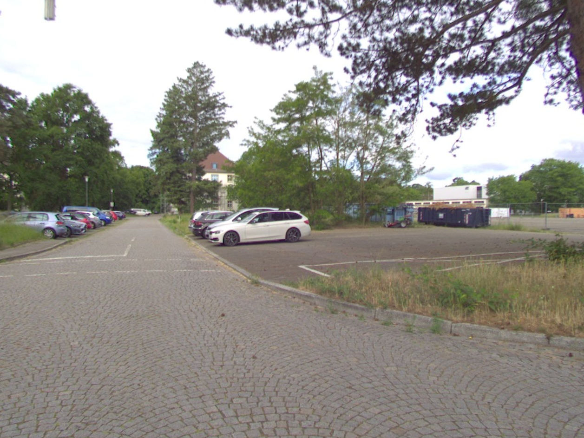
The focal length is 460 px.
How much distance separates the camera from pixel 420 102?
15.2 m

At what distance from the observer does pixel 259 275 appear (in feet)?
34.4

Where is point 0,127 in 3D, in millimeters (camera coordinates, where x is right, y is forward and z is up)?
(-41384, 63645, 12598)

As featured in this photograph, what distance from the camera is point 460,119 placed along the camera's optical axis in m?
14.1

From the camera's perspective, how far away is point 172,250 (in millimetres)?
17750

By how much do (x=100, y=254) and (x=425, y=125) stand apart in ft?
39.5

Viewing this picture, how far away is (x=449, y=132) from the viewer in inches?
645

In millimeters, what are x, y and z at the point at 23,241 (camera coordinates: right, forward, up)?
(-11711, 19793, -964)

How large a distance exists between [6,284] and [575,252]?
39.2ft

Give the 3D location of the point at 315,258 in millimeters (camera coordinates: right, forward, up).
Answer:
(683, 13871, -1123)

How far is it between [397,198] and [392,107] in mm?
18201

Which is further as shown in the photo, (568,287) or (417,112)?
(417,112)

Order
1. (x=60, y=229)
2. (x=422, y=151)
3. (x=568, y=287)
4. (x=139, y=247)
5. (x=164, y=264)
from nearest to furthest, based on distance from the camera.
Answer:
(x=568, y=287), (x=164, y=264), (x=139, y=247), (x=60, y=229), (x=422, y=151)

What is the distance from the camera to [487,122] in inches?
590

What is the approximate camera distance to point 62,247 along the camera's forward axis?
63.9ft

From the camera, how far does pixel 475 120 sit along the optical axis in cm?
1609

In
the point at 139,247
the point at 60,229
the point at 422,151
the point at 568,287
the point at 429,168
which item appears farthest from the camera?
the point at 422,151

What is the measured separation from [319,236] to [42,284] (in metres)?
16.1

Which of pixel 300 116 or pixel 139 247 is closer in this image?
pixel 139 247

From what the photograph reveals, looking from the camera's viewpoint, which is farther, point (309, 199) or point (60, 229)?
point (309, 199)

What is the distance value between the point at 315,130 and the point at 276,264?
643 inches

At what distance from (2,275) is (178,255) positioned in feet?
19.7

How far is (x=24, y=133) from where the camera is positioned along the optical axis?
75051mm
